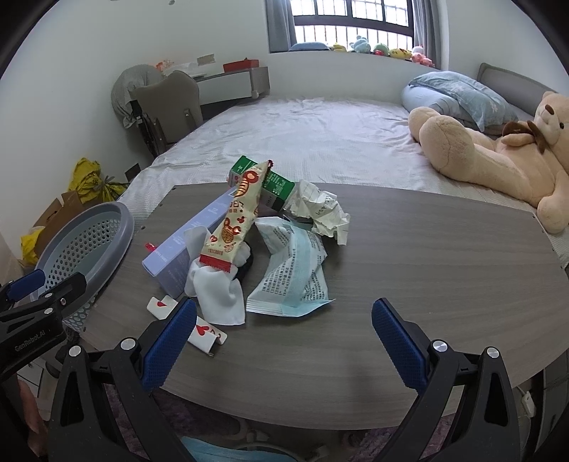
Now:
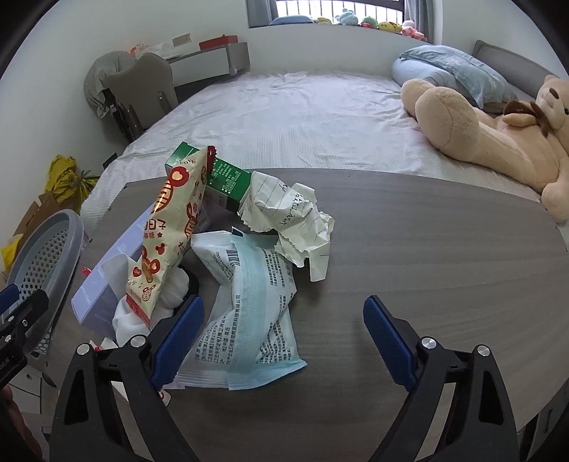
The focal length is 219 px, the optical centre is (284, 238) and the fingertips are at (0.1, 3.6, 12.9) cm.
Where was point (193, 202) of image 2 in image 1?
[258, 196]
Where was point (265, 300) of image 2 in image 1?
[309, 256]
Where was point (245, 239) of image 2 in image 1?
[292, 223]
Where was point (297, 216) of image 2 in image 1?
[327, 208]
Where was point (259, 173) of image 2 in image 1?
[303, 181]
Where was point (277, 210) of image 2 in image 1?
[315, 204]
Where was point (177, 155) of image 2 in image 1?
[239, 164]
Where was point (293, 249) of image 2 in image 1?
[324, 228]
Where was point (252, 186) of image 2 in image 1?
[300, 187]
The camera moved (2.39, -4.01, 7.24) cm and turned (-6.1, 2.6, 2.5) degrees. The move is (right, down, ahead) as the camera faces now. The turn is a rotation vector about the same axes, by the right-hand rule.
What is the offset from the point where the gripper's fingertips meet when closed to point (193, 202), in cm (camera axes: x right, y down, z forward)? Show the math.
In image 1: (258, 196)
Lens distortion: too large to triangulate
Depth: about 13.8 cm
Right of the camera: about -6.2 cm
Down from the camera: about -2.4 cm
Offset = (right, down, depth) - fingertips = (-6.2, -2.4, 13.8) - (0.1, 3.6, 12.9) = (-6.3, -6.0, 0.9) cm
Between the fingers? no
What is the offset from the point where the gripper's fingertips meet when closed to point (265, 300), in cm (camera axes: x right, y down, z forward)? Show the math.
In image 1: (309, 256)
Lens distortion: small
Without the rotation = (309, 256) rotated by (6.1, -2.6, -2.5) degrees = (299, 232)
Shift in y = 232 - 300 = -68 px
Pixels from centre = 232 - 238 = -6 px
Depth = (focal length * move down - pixels from centre * move ahead) / shift = (219 * (-4.01) - (-6) * 7.24) / (-68) = (-878.19 - (-43.44)) / (-68) = -834.75 / (-68) = 12.3 cm
Right of the camera = (x - centre x) * depth / focal length = (265 - 284) * 12.3 / 219 = -1.1 cm
Down from the camera = (y - centre y) * depth / focal length = (300 - 238) * 12.3 / 219 = 3.5 cm
Offset = (right, down, depth) - fingertips = (-1.1, 3.5, 12.3) - (0.1, 3.6, 12.9) = (-1.2, -0.1, -0.6) cm
Between the fingers? yes
